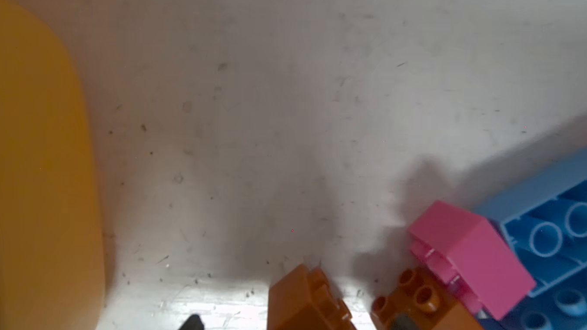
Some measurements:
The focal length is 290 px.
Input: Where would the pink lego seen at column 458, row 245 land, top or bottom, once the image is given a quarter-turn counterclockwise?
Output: Top.
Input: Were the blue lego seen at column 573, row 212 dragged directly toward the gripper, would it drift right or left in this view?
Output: Left.
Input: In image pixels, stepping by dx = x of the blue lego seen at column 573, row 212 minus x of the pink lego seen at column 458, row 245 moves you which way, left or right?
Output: Right.
